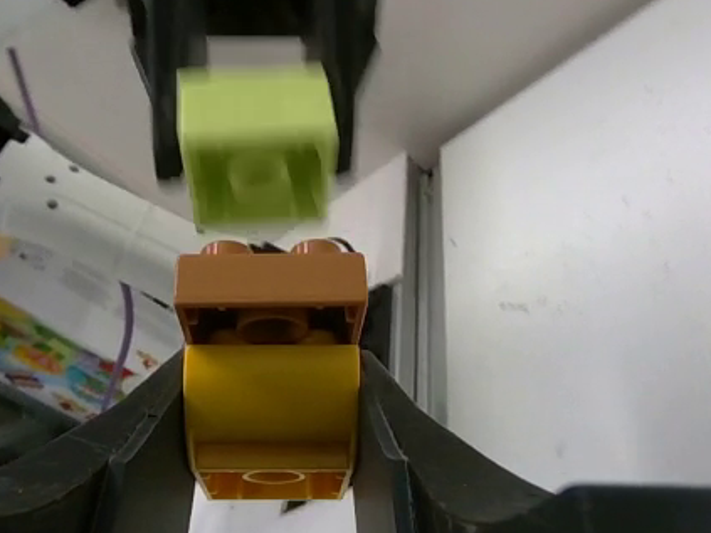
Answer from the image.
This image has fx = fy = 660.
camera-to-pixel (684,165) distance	46.8 centimetres
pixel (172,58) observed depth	14.2 centimetres
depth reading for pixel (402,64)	68.7 centimetres
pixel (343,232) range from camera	75.9 centimetres
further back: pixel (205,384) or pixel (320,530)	pixel (320,530)
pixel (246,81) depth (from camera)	13.8 centimetres
